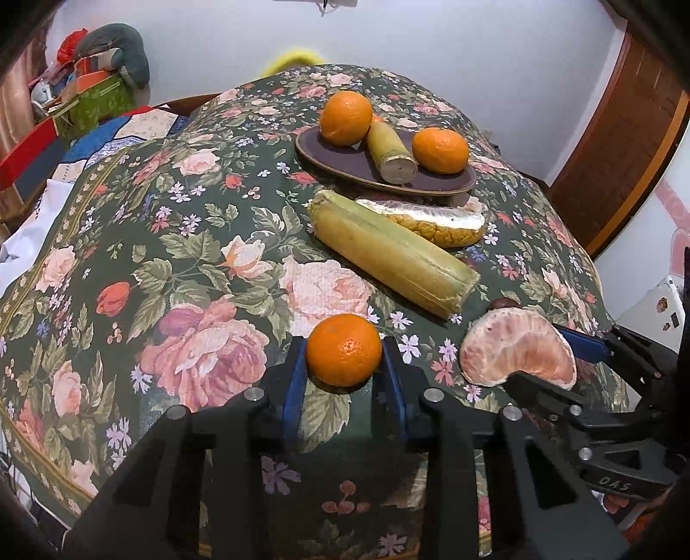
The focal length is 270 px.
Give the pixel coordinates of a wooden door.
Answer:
(621, 151)

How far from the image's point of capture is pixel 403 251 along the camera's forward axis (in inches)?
5.55

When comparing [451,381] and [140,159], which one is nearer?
[451,381]

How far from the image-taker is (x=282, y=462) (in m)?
0.082

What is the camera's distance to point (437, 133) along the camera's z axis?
23.2 centimetres

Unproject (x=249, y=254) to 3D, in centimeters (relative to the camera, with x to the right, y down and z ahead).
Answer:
(-5.9, -1.4, 15.6)

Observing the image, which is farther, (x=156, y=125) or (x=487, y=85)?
(x=487, y=85)

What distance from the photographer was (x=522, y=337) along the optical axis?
0.408 feet

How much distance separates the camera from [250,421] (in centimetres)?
6.6

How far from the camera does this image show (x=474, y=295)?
0.163 meters

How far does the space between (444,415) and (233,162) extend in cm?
23.9

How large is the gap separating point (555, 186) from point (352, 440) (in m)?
2.450

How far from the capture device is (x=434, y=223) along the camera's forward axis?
0.584 ft

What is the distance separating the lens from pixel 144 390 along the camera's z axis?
8.4cm

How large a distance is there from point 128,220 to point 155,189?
34 millimetres

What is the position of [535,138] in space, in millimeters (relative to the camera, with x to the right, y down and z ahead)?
(1424, -1047, 1405)

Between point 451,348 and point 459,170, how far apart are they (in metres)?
0.201

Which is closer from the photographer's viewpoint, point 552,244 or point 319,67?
point 552,244
